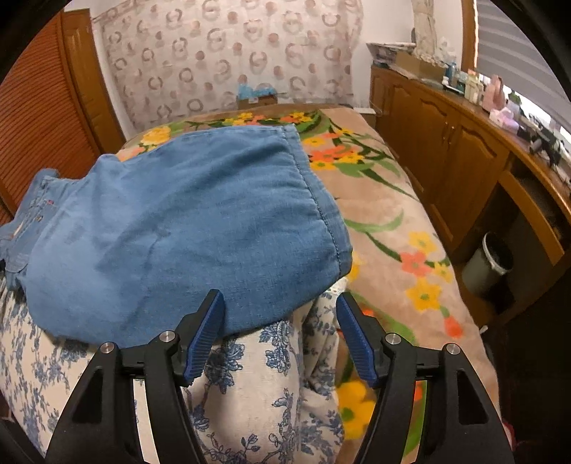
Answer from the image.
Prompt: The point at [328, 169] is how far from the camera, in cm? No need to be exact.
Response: It's roughly 67 cm from the lens.

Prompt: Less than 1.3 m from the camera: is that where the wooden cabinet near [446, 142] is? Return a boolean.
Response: true

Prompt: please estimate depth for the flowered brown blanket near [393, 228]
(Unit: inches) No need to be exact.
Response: Estimated at 20 in.

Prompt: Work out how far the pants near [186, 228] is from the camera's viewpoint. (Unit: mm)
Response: Maybe 153 mm.

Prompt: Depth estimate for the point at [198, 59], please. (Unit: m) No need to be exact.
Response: I'd say 1.32 m.

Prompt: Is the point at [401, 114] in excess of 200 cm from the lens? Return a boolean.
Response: false

